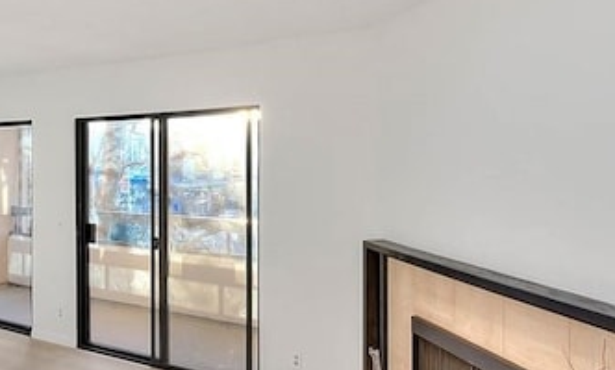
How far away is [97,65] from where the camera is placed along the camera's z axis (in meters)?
4.48

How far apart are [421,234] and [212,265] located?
1.73m

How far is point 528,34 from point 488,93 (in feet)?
1.01

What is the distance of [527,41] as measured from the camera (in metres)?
2.40

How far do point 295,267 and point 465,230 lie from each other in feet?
4.57

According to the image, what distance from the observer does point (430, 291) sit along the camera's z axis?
3.04 m

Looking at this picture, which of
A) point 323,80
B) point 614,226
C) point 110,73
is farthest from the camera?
point 110,73

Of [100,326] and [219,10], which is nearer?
[219,10]

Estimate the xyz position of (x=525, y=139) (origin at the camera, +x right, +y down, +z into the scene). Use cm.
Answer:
(82, -17, 239)

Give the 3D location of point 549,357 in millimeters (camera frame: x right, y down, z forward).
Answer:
(886, 657, 2318)

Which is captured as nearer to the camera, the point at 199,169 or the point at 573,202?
the point at 573,202

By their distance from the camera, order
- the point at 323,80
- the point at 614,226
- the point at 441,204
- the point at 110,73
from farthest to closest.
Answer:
the point at 110,73 → the point at 323,80 → the point at 441,204 → the point at 614,226

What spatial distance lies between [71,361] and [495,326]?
10.9 feet

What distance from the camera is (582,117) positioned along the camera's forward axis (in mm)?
2129

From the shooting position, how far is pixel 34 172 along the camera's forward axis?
485 centimetres

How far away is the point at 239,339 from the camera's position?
4.19 m

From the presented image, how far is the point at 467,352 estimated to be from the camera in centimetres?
272

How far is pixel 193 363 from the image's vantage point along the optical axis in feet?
14.1

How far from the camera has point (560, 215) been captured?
2216mm

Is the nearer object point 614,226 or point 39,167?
point 614,226

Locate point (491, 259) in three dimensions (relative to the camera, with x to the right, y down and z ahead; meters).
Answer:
(0.76, 0.32, 2.59)

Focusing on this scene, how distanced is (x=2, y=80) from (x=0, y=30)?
1.99 metres

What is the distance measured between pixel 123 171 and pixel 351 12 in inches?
91.6
